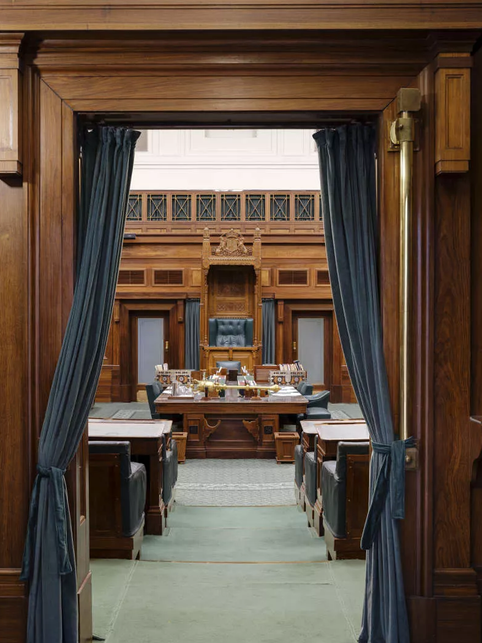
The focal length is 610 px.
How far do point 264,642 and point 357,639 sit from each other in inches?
17.2

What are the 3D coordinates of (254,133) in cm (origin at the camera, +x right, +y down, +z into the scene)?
(29, -408, 1318)

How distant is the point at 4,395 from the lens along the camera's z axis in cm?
254

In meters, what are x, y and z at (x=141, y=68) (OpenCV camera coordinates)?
(-0.42, -1.07, 2.56)

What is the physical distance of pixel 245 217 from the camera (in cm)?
1175

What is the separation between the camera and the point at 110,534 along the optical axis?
150 inches

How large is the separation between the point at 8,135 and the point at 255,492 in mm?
4352

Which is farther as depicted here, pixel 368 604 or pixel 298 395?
pixel 298 395

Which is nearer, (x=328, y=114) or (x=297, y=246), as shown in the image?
(x=328, y=114)

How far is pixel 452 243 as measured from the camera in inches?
100

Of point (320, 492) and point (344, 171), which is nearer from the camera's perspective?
point (344, 171)

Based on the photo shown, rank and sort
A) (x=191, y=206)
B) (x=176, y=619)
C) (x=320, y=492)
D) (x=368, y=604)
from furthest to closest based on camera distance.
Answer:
1. (x=191, y=206)
2. (x=320, y=492)
3. (x=176, y=619)
4. (x=368, y=604)

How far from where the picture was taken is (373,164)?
2.73 meters

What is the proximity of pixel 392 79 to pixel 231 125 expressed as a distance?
0.74 meters

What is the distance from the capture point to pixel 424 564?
2522 millimetres

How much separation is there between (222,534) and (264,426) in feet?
9.07

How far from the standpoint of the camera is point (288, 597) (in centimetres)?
328

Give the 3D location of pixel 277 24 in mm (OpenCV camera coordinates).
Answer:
(143, -1180, 2424)

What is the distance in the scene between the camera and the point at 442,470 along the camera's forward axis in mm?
2548

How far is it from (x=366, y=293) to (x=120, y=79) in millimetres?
1390

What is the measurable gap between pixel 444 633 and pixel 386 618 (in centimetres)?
25

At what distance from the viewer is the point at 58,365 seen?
8.30ft

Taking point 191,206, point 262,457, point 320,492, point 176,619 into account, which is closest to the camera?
point 176,619
